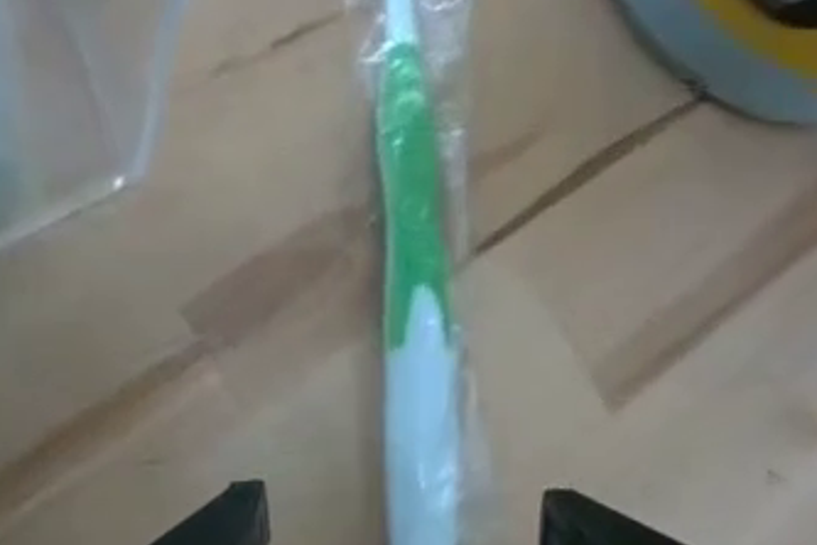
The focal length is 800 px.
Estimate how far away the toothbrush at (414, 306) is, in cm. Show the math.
Real size ~ 1.2 cm
Opposite edges: (386, 307), (449, 305)
Apparent size = sqrt((449 - 386)**2 + (307 - 305)**2) = 63 px
Depth = focal length * real size / apparent size = 800 * 1.2 / 63 = 15.2 cm
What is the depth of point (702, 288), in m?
0.18
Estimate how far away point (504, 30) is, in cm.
17.0
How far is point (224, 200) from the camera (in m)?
0.15
